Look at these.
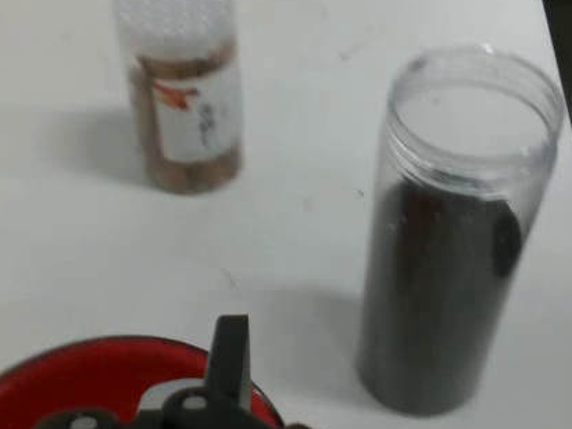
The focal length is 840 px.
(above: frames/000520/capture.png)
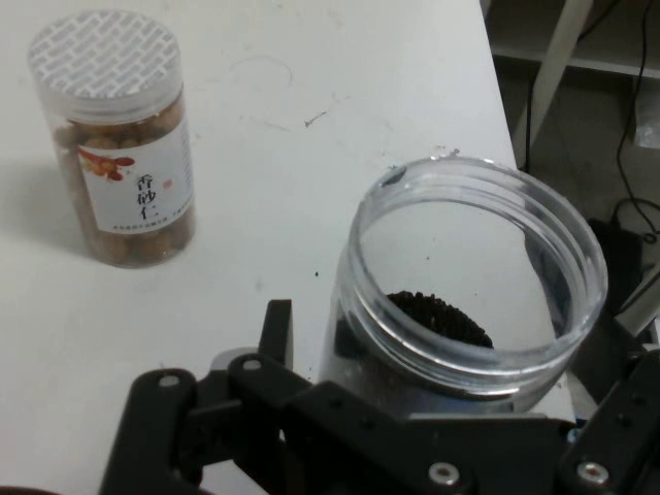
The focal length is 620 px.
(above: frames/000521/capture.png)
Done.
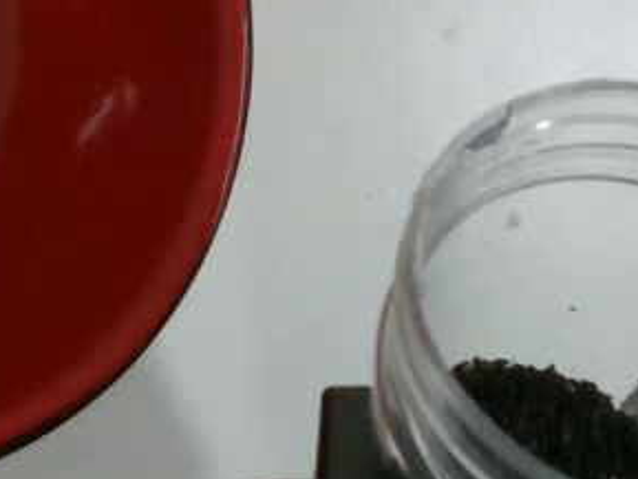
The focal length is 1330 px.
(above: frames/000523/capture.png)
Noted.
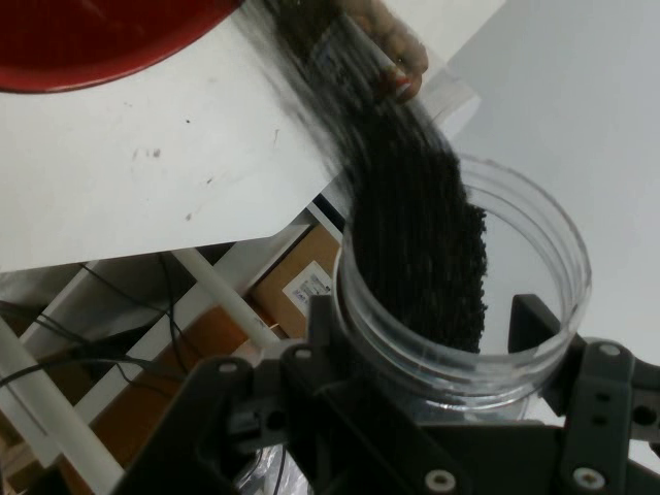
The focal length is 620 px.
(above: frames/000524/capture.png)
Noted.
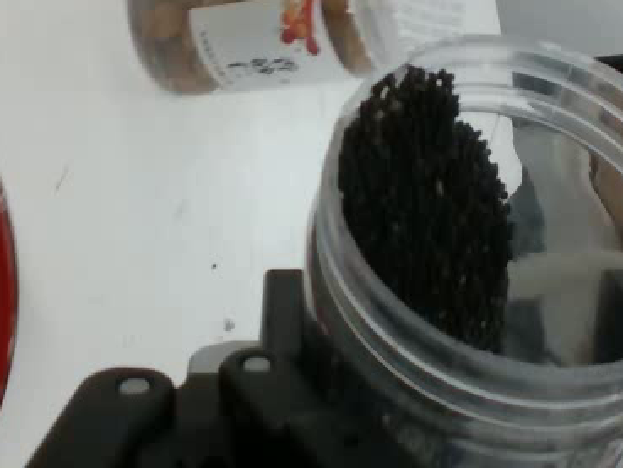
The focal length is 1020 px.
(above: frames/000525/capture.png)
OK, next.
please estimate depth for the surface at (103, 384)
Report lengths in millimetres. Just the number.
141
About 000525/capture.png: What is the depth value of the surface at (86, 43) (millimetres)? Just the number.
389
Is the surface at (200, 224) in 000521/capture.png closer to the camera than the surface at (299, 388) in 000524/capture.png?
No.
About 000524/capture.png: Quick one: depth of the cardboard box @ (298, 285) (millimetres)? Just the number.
1374
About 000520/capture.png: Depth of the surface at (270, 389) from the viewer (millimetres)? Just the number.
418
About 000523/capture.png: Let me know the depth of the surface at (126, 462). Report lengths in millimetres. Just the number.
335
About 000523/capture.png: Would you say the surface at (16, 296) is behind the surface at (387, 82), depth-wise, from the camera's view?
No.
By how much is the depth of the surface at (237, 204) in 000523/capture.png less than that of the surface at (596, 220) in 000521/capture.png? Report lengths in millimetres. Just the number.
760
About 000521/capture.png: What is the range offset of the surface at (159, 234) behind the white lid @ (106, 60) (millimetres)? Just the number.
60
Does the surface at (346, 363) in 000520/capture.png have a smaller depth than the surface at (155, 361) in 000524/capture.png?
Yes.
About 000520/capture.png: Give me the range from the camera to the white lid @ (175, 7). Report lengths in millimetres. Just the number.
433
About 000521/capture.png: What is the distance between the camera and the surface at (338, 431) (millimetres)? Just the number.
107
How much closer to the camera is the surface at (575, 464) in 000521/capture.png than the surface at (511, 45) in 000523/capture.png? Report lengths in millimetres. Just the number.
347
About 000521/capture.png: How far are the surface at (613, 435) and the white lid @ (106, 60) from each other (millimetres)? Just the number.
247
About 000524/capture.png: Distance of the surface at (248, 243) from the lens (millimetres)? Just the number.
1213
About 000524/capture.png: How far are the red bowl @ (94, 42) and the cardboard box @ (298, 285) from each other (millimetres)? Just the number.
1181
